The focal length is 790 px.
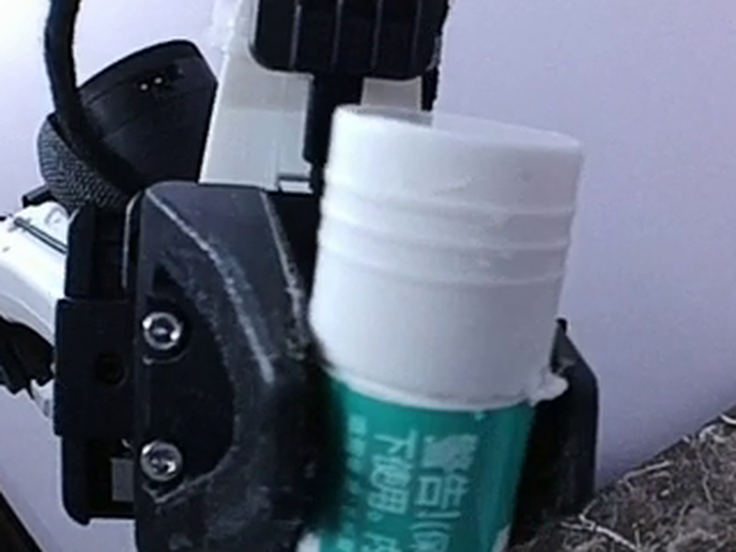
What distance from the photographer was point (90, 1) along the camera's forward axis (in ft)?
2.12

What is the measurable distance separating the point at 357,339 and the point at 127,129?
0.17 meters

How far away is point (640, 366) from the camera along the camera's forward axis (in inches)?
27.92

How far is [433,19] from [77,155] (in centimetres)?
11.3

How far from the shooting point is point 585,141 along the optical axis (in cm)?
68.5

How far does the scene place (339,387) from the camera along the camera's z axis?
0.234 feet

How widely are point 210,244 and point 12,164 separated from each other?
0.64 metres

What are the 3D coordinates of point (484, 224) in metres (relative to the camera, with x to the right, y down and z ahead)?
(0.010, -0.004, 0.065)

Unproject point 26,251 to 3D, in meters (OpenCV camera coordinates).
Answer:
(-0.185, -0.014, 0.401)

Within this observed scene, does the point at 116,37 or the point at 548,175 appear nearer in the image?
the point at 548,175

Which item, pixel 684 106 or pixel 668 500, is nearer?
pixel 668 500

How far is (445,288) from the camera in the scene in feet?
0.22

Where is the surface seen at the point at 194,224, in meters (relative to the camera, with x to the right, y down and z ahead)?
(-0.024, -0.007, 0.109)

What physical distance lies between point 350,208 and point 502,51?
2.114 ft

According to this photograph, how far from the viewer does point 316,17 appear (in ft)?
0.47

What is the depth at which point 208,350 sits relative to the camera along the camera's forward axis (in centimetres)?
12.4

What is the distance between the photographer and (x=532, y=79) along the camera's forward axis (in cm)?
67.7

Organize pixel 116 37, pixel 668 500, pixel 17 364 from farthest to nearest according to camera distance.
pixel 116 37 > pixel 668 500 > pixel 17 364

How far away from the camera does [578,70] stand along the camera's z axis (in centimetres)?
67.9

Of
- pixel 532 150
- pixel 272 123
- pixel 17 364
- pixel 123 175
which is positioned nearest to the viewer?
pixel 532 150

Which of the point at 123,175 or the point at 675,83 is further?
the point at 675,83

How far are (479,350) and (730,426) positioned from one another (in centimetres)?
65.7

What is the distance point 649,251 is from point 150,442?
64.9cm
